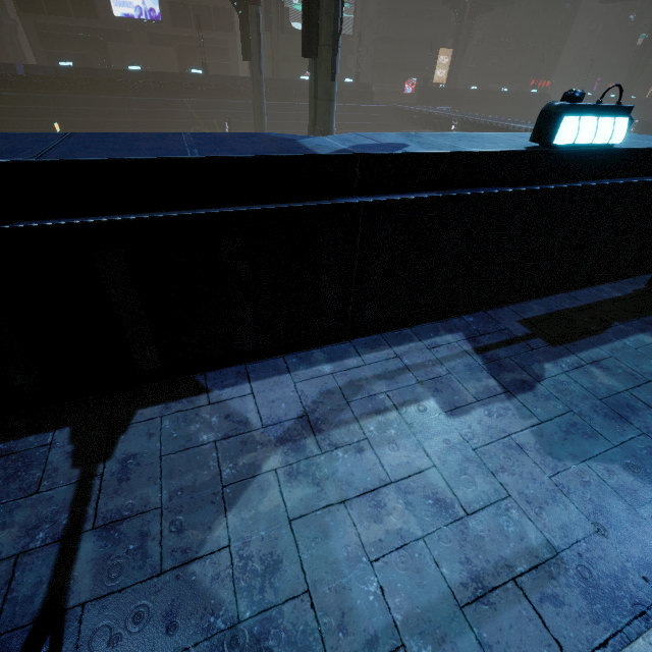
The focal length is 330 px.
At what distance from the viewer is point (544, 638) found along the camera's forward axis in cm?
189

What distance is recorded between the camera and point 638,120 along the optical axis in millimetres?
45406

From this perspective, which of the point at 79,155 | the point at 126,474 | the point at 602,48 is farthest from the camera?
the point at 602,48

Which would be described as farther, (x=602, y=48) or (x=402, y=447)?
(x=602, y=48)

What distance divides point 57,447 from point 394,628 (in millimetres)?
2815

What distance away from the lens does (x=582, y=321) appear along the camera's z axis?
14.8 ft

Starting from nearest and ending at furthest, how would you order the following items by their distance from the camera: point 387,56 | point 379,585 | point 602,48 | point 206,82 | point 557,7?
point 379,585 < point 206,82 < point 387,56 < point 557,7 < point 602,48

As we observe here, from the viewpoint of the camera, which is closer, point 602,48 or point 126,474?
point 126,474

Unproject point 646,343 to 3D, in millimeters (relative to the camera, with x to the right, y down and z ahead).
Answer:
(4104, 228, 4176)

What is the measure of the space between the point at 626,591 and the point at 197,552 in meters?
2.78

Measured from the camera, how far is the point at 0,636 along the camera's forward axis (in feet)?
5.87

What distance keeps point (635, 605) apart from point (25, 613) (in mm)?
3648

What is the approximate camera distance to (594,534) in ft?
7.70

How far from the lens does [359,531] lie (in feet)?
7.51

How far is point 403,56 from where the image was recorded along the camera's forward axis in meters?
49.1

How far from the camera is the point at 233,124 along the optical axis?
37.2 meters

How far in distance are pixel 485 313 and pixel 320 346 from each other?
2.44m

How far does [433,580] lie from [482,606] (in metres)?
0.30

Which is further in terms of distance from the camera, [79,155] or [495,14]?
[495,14]

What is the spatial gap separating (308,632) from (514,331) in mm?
3881

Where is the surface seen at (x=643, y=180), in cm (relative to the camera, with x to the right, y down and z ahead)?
(412, -188, 423)

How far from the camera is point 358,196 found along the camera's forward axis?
304 centimetres

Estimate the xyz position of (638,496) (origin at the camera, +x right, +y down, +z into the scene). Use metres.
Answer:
(2.47, 1.35, 2.58)
